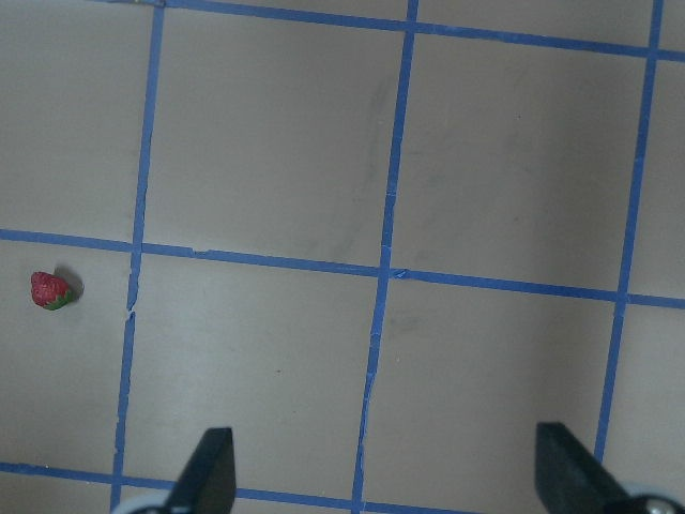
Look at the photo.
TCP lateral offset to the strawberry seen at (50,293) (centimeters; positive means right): -29
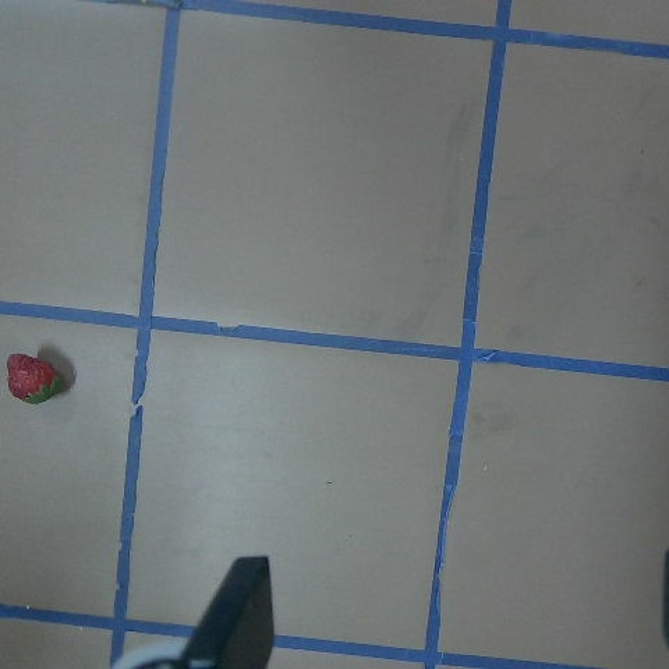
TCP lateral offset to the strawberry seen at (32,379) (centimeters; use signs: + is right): -29
